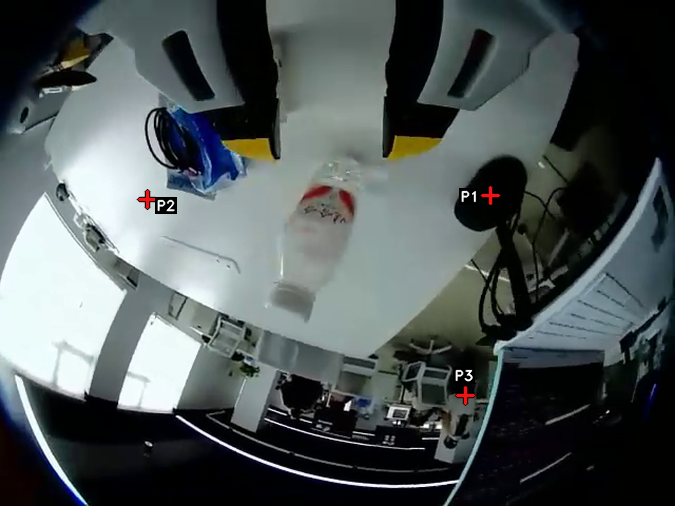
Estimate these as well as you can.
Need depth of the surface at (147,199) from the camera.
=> 16.0 in.
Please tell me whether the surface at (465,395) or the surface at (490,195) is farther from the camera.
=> The surface at (465,395).
